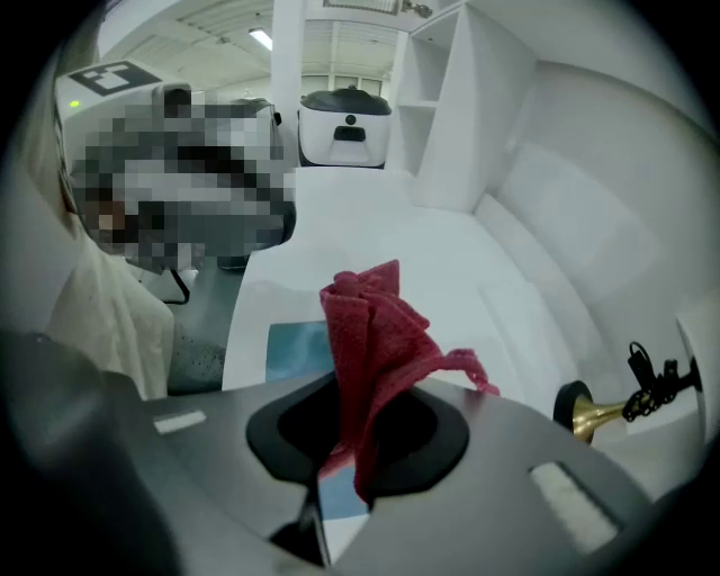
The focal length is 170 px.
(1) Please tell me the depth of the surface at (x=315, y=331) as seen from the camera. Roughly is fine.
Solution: That's 19 cm.
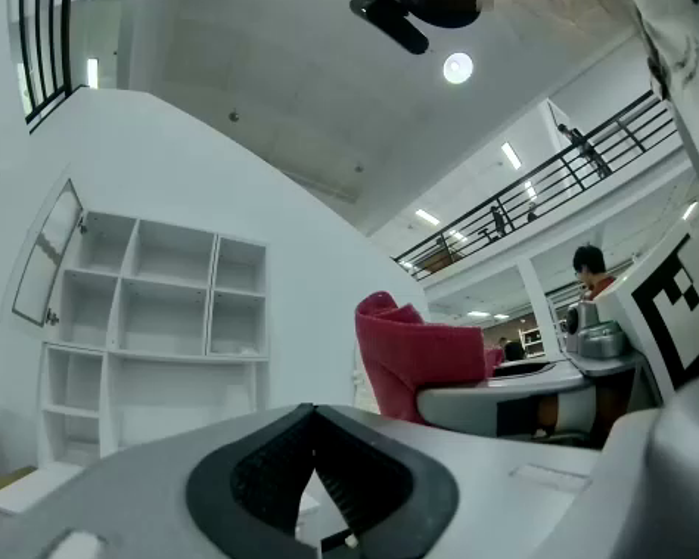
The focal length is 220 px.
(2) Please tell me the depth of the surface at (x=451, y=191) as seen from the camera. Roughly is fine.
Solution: That's 554 cm.
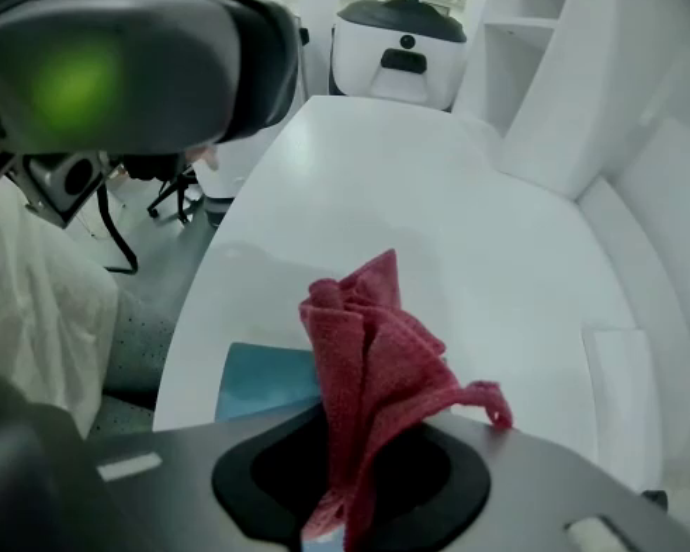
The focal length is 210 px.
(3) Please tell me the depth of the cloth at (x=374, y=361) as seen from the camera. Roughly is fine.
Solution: That's 8 cm.
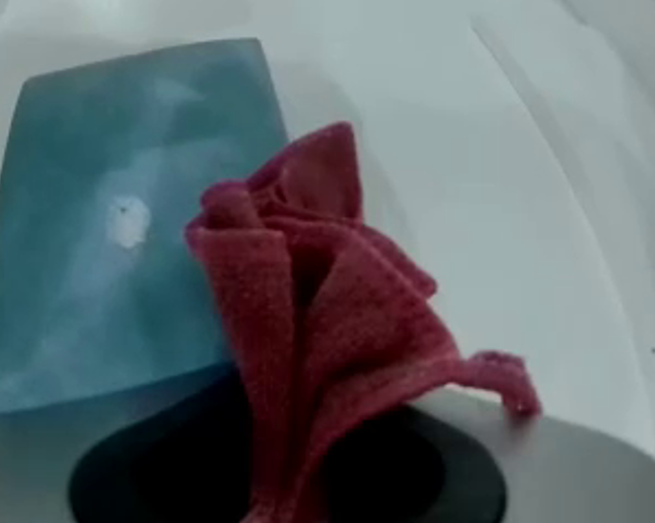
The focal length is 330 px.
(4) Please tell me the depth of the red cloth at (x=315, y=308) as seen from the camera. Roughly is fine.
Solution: That's 10 cm.
